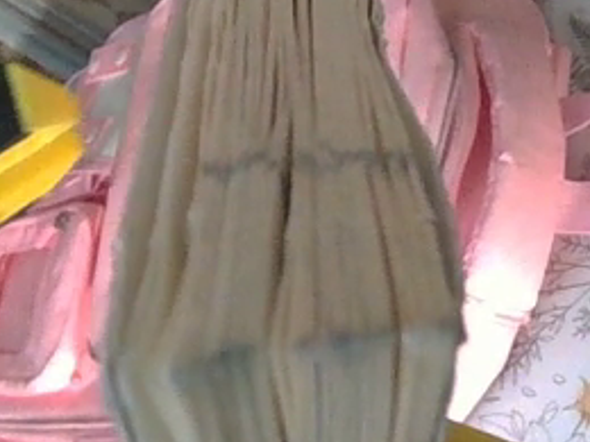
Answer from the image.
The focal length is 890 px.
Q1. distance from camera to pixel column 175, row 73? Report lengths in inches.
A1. 2.6 inches.

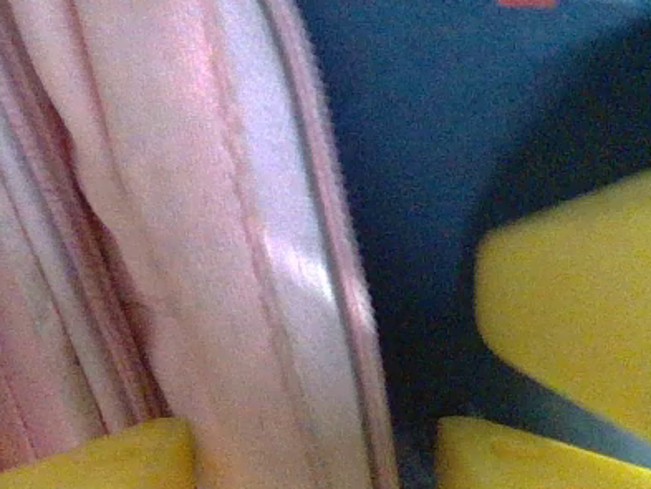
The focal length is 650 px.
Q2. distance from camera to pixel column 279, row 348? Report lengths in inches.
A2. 3.3 inches.

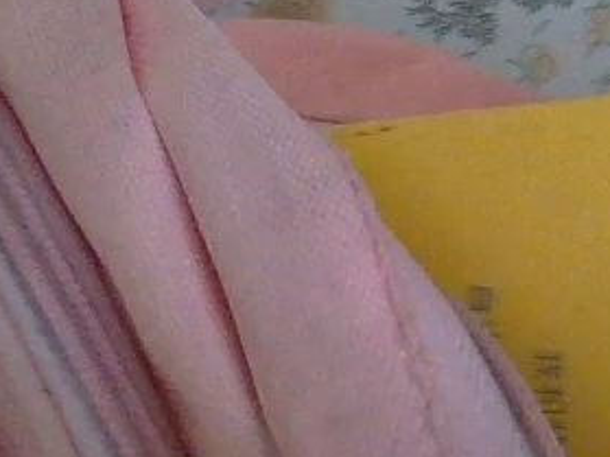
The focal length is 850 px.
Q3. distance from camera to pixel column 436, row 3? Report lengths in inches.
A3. 13.2 inches.

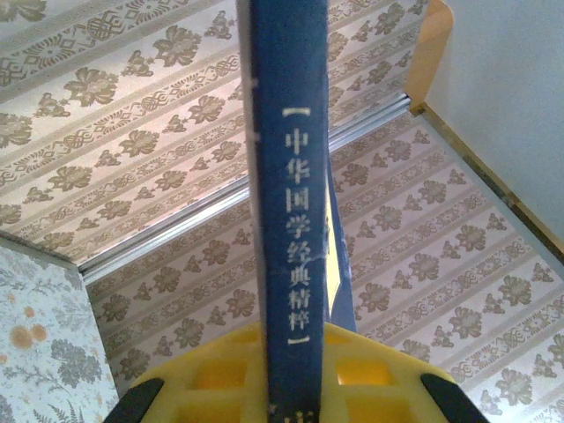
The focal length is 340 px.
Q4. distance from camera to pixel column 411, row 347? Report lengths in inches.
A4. 28.3 inches.

